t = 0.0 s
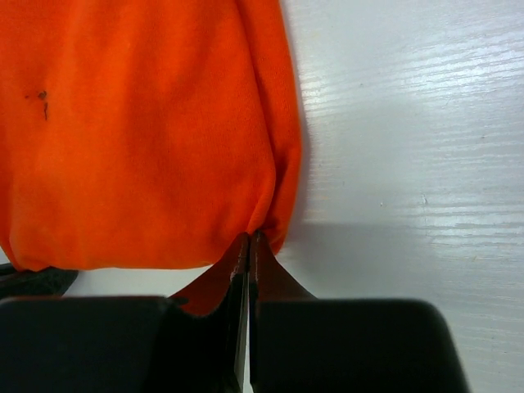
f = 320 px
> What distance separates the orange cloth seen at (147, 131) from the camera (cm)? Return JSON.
{"value_cm": 14.9}
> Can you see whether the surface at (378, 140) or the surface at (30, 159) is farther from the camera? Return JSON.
{"value": "surface at (30, 159)"}
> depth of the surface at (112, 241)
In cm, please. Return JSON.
{"value_cm": 16.4}
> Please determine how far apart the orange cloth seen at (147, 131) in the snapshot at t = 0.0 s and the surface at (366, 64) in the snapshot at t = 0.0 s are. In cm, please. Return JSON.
{"value_cm": 10.0}
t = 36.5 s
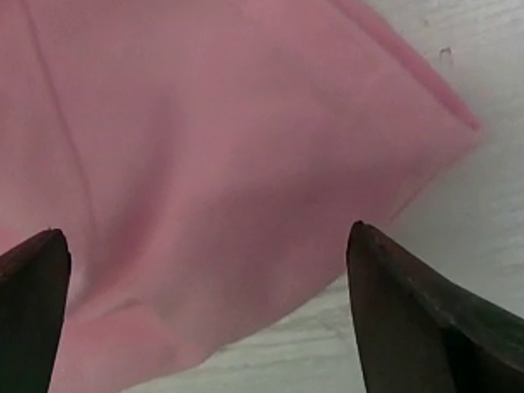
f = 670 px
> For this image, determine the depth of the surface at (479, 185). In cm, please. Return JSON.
{"value_cm": 18.5}
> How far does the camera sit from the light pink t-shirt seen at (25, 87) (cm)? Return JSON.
{"value_cm": 18.0}
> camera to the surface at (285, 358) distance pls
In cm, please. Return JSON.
{"value_cm": 21.0}
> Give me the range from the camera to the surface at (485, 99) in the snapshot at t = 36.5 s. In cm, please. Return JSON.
{"value_cm": 18.0}
